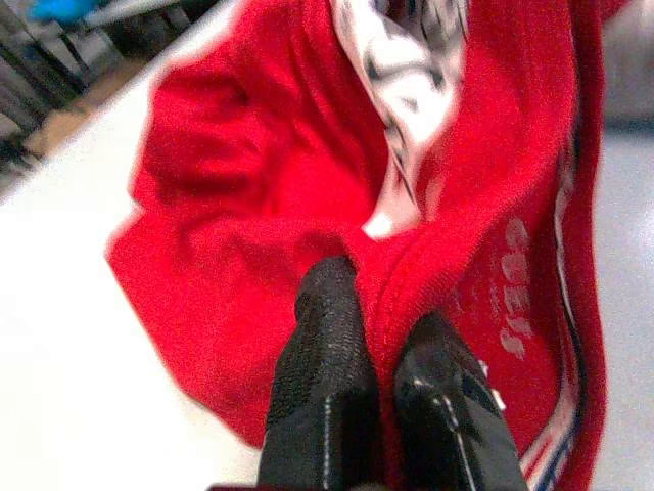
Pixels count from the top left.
I'd like to know which is nearer the camera: pixel (361, 57) or pixel (426, 333).
Answer: pixel (426, 333)
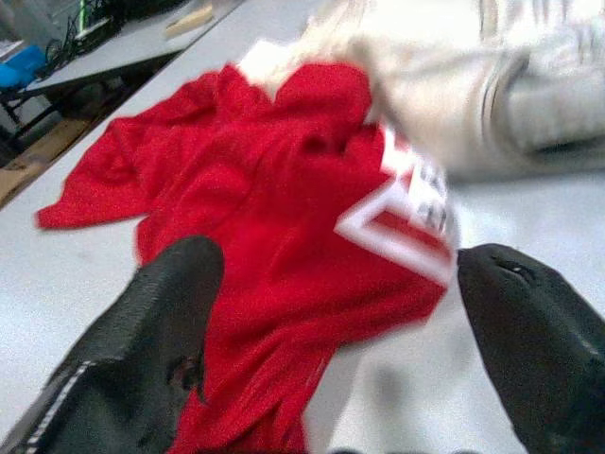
I'd like to know which is nearer the camera: pixel (427, 218) or pixel (514, 278).
Answer: pixel (514, 278)
